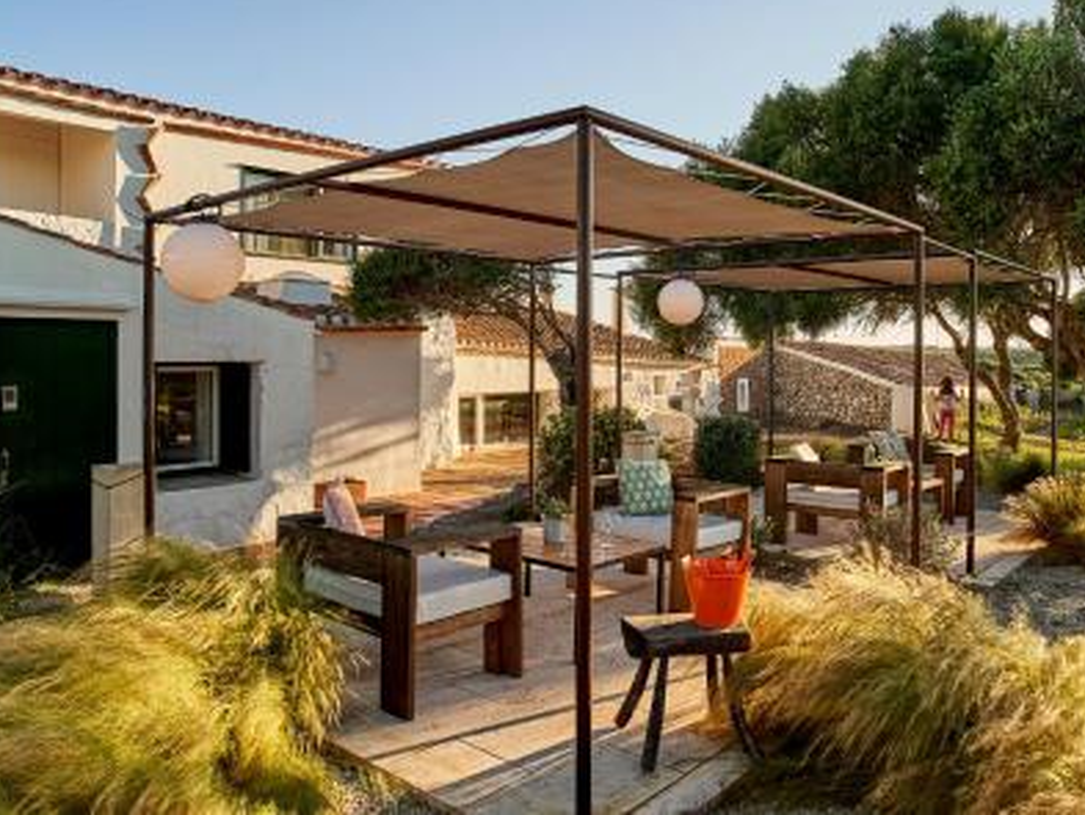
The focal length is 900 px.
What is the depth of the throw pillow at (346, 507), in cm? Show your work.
Endpoints: (337, 480), (356, 534)
True size ≈ 35.1 cm
Size in the image = √((356 - 337)² + (534 - 480)²) = 57 px
Depth = focal length × true size / size in the image = 900 × 35.1 / 57 = 554.2 cm
